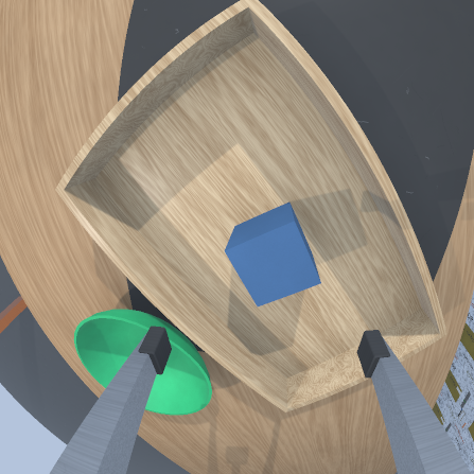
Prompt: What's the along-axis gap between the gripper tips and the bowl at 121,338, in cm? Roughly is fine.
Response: 11 centimeters

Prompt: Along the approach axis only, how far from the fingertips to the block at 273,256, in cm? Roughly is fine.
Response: 7 centimeters

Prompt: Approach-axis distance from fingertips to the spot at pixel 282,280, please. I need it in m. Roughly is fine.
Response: 0.07 meters

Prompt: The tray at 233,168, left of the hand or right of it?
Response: left

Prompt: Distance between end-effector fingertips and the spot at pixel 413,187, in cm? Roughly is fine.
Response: 17 centimeters

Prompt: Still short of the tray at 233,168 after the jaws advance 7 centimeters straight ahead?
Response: yes

